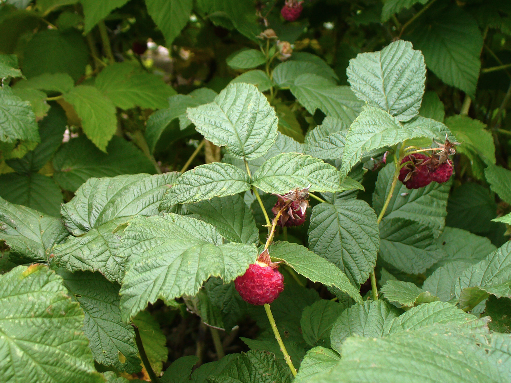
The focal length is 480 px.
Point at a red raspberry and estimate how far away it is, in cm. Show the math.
Location: (259, 284)
Edges: (236, 288), (283, 279)
Span in pixels = √((283 - 236)² + (288 - 279)²) = 48 px
Real span ≈ 1.9 cm
Distance from the camera = focal length × real span / span in pixels = 480 × 1.9 / 48 = 19.0 cm
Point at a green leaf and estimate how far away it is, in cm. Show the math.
Location: (173, 260)
Edges: (126, 267), (255, 249)
Span in pixels = √((255 - 126)² + (267 - 249)²) = 130 px
Real span ≈ 4.8 cm
Distance from the camera = focal length × real span / span in pixels = 480 × 4.8 / 130 = 17.7 cm
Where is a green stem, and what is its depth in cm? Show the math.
Location: (279, 339)
Edges: (264, 304), (295, 376)
Span in pixels = √((295 - 264)² + (376 - 304)²) = 78 px
Real span ≈ 3.4 cm
Distance from the camera = focal length × real span / span in pixels = 480 × 3.4 / 78 = 20.9 cm
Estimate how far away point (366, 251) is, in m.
0.22
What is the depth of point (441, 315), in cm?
19.1
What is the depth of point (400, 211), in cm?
28.7
